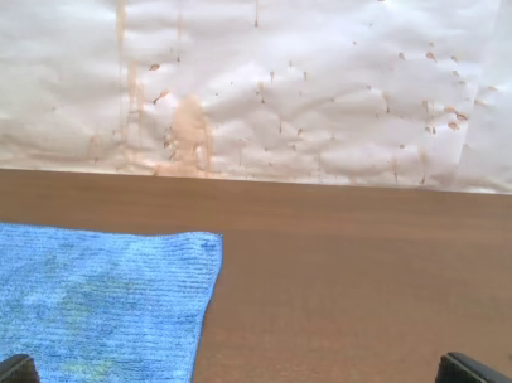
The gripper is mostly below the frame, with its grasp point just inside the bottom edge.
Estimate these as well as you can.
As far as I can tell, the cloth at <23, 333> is 33.4 cm from the camera.
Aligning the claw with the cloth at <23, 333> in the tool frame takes 18.0 cm left and 15.2 cm down.
